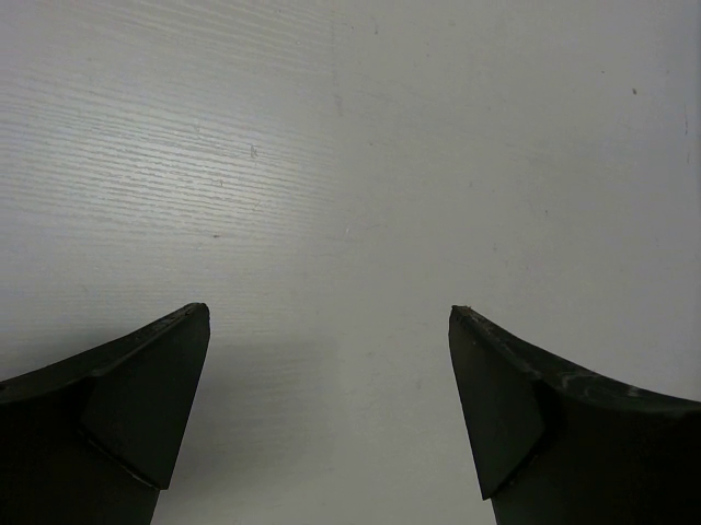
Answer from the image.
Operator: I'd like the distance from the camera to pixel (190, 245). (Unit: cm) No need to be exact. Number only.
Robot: 23
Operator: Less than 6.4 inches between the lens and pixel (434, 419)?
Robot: No.
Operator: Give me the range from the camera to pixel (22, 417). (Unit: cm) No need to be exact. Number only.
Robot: 7
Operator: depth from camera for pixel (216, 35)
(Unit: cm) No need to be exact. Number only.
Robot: 23
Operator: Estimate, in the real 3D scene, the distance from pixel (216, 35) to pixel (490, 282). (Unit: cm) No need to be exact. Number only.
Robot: 25
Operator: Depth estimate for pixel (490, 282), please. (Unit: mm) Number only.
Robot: 334
